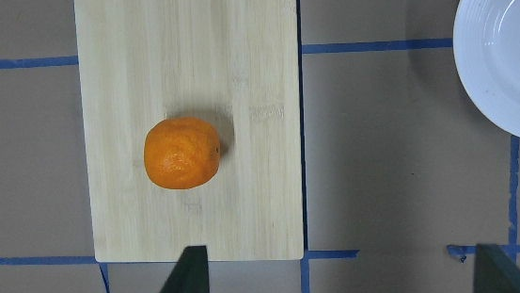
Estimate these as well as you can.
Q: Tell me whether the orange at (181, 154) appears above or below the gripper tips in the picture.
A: above
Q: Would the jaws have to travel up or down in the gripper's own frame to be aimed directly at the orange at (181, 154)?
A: down
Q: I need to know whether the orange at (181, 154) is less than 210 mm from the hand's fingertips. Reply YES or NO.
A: NO
